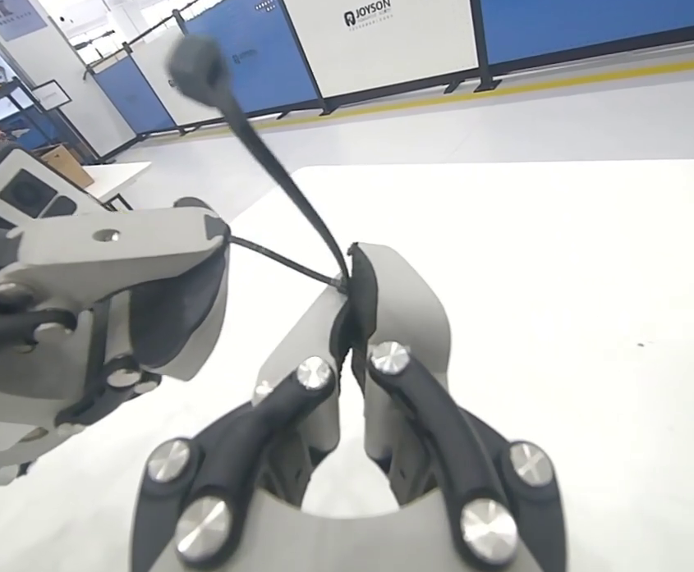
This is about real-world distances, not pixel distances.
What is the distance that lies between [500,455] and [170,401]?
0.351 meters

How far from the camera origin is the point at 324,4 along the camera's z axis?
8.013ft

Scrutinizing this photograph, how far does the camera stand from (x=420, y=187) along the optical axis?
1.519 feet

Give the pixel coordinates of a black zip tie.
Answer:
(290, 192)

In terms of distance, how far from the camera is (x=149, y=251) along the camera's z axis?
0.334 ft

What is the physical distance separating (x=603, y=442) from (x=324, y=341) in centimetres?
19.5

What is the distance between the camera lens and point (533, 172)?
396 mm

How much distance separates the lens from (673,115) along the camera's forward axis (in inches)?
53.94

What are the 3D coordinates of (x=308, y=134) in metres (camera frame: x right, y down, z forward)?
(-0.260, -1.123, 2.718)

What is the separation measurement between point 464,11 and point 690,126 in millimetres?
1360

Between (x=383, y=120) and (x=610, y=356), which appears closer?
(x=610, y=356)

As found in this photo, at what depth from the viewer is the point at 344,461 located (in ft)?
0.821

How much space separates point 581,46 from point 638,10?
0.253 meters

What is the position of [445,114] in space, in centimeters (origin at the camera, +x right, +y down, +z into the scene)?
(59.3, -100.6, 211.5)

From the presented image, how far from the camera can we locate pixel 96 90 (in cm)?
455.1

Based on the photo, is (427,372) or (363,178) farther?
(363,178)

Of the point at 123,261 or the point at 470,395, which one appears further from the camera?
the point at 470,395

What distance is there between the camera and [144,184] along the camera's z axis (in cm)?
337.2
